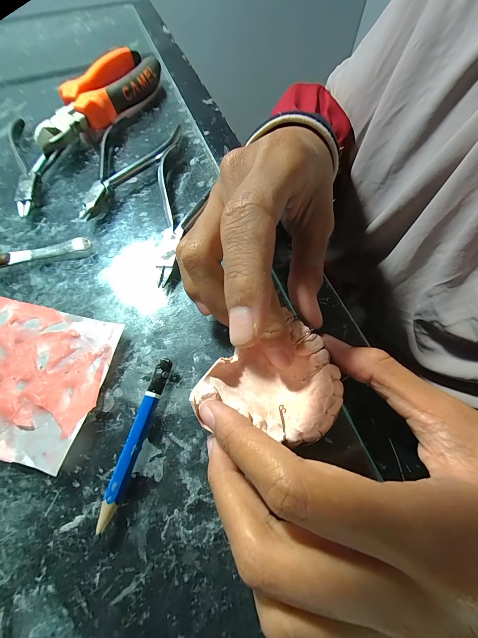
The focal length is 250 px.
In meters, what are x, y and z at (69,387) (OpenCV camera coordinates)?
(-0.088, 0.035, 0.131)

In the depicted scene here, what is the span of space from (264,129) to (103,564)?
22.5 centimetres

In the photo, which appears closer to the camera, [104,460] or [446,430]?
[446,430]

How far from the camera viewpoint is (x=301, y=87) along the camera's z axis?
0.254 metres

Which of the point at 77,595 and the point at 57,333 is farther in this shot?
the point at 57,333

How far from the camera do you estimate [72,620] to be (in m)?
0.097

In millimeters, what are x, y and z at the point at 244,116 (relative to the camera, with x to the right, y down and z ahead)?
(7, -293, 366)

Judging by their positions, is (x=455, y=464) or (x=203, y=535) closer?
(x=455, y=464)

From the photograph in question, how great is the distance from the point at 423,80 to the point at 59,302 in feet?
0.950

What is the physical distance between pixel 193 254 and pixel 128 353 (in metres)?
0.072

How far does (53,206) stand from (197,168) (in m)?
0.113

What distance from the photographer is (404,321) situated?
0.850 feet

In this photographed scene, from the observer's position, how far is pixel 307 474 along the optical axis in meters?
0.070

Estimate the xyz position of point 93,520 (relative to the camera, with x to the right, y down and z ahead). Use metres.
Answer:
(-0.063, 0.087, 0.109)

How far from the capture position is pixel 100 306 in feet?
0.503

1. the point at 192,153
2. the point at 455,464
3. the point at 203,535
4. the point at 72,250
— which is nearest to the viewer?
the point at 455,464

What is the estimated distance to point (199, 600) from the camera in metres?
0.098

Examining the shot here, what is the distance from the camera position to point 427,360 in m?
0.236

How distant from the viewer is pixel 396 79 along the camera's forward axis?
0.193 metres

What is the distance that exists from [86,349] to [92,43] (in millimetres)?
514

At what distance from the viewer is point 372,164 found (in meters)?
0.241

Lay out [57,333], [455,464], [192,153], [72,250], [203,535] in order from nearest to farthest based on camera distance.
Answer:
[455,464] → [203,535] → [57,333] → [72,250] → [192,153]

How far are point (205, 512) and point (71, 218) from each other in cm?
20.6
